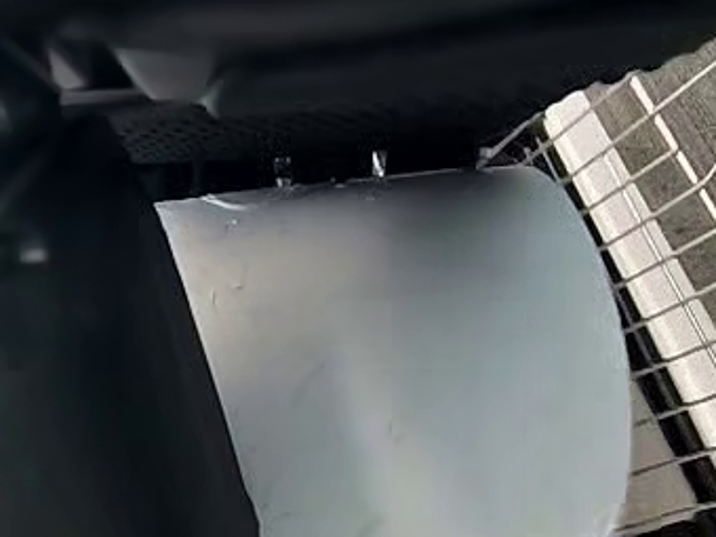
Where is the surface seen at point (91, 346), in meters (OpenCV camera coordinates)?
(-0.023, 0.007, 0.051)

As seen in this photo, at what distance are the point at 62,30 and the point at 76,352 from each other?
0.97 inches

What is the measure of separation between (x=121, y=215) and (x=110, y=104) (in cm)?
1.0

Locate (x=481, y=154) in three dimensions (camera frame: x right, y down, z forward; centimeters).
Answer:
(1.9, -1.8, 10.8)

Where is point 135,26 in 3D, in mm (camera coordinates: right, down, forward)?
(-16, -18, 48)

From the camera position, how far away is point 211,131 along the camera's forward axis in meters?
0.075

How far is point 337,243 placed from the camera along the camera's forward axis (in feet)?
0.299

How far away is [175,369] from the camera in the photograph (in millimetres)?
61

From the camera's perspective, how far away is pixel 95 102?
0.184 ft

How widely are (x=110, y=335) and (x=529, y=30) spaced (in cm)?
4.2

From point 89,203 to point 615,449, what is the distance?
0.081 meters

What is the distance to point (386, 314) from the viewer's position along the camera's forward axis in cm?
8.9

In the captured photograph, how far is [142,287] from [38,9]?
0.078 ft

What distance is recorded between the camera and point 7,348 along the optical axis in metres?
0.046

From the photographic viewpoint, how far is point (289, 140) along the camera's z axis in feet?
0.266

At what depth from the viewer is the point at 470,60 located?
0.189 feet

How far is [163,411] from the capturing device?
5.8 centimetres

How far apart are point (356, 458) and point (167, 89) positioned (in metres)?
0.053
